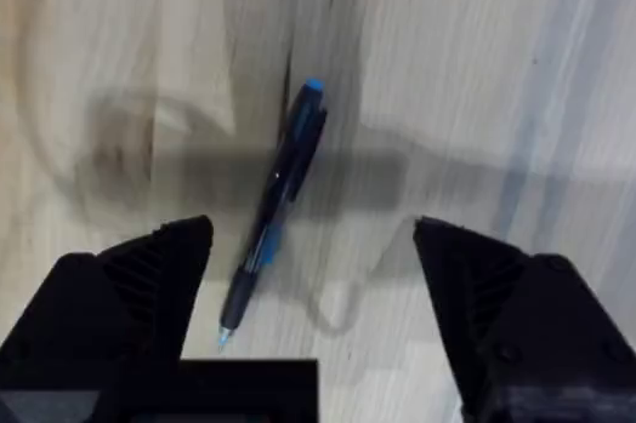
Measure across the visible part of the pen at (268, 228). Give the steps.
True size ≈ 13.1 cm
Edge pixels: (234, 330), (318, 82)
Size in the image = √((318 - 234)² + (330 - 82)²) = 262 px
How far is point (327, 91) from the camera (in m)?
0.200
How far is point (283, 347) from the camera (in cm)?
23.9
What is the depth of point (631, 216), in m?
0.223
